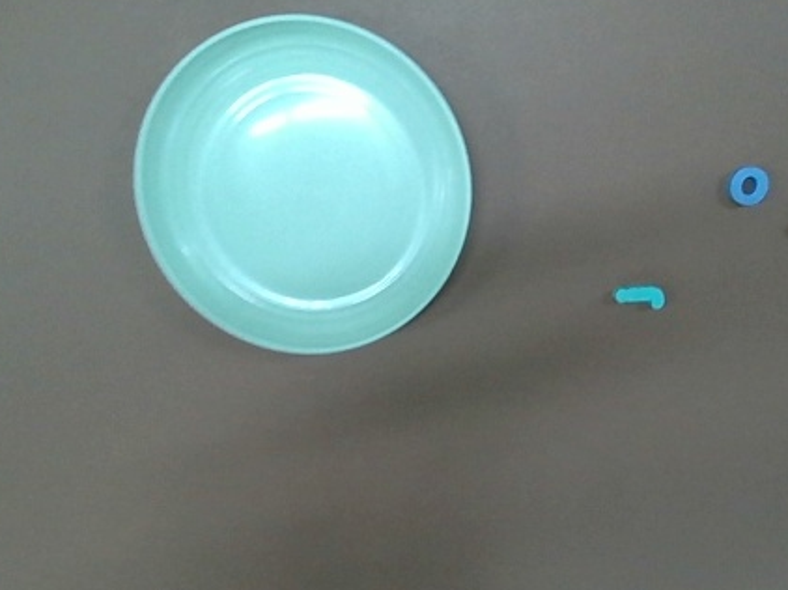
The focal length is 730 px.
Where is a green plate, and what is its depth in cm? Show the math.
Location: (303, 182)
Edges: (180, 62), (424, 306)
Span in pixels = √((424 - 180)² + (306 - 62)²) = 345 px
Physical span ≈ 19.7 cm
Distance = focal length × physical span / span in pixels = 730 × 19.7 / 345 = 41.7 cm
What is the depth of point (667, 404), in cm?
50.4
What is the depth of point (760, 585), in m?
0.549
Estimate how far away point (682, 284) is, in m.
0.481
